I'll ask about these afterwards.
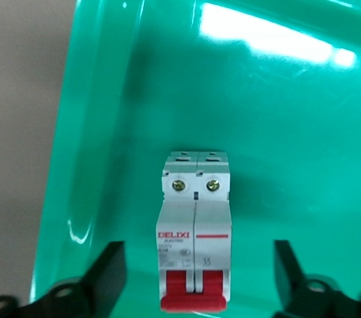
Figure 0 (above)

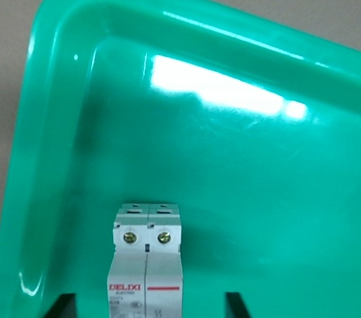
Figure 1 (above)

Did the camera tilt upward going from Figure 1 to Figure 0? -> no
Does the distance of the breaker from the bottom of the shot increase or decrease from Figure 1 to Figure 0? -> increase
